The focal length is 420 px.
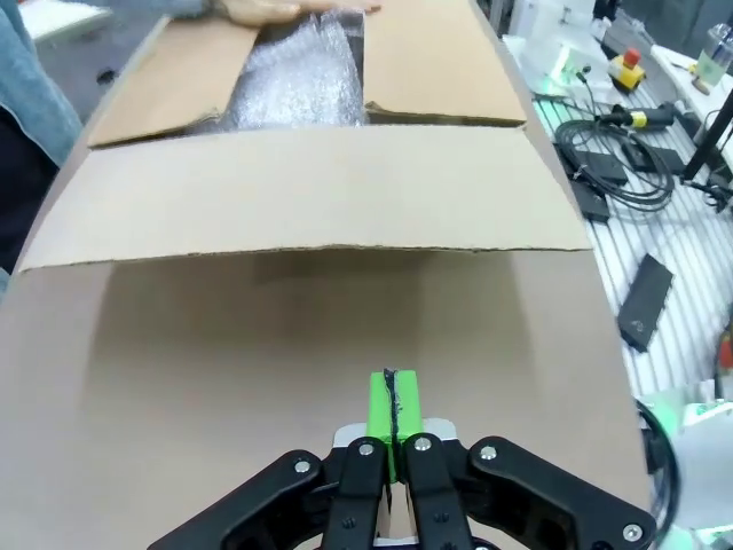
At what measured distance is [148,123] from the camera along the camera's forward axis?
0.934 ft

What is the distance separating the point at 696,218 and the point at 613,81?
0.40m

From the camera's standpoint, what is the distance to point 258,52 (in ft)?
1.14

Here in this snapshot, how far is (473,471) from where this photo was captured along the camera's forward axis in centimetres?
9.5

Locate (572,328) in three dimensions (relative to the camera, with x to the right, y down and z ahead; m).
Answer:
(0.171, 0.040, 0.309)

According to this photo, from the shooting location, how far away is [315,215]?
7.90 inches

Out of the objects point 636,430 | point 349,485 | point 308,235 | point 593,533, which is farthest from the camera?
point 636,430

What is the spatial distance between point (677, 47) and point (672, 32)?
15.2cm

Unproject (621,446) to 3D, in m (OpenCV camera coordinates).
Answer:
(0.198, 0.128, 0.257)

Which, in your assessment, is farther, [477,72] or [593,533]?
[477,72]

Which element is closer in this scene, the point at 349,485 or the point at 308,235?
the point at 349,485

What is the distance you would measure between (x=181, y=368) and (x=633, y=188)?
70.9 centimetres

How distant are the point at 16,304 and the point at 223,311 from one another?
24.1 cm

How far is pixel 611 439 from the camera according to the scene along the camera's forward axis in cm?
26.0

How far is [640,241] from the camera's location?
0.54 m

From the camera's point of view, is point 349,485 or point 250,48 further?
point 250,48

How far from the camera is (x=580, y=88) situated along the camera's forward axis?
27.82 inches

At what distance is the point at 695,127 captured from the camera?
26.36 inches

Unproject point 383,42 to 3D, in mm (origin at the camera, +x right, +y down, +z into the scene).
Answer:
(18, -219, 341)

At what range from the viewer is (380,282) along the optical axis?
1.087 ft

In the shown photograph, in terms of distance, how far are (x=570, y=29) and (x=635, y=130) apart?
23.8 centimetres

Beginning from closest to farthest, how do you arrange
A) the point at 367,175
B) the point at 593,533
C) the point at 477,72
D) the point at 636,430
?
1. the point at 593,533
2. the point at 367,175
3. the point at 636,430
4. the point at 477,72

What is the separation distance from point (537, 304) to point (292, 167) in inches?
8.72
